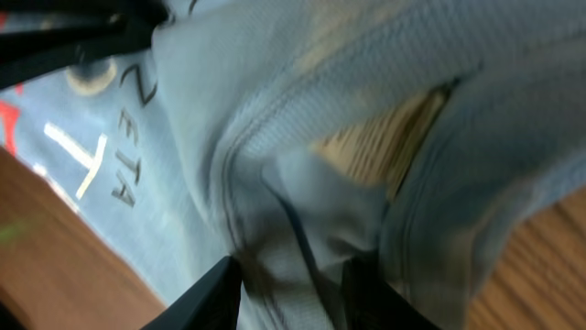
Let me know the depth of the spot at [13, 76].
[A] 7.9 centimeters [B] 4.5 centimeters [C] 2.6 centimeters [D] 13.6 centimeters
A
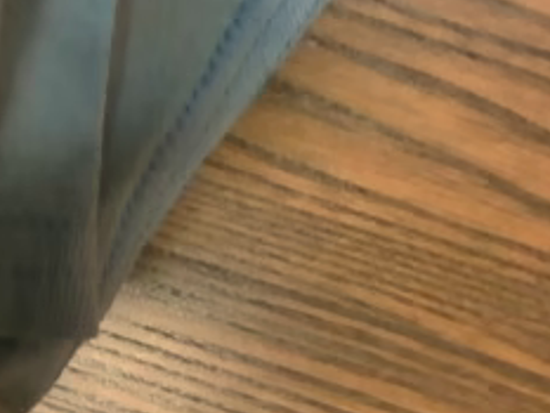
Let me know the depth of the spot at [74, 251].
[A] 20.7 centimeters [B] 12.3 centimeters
B
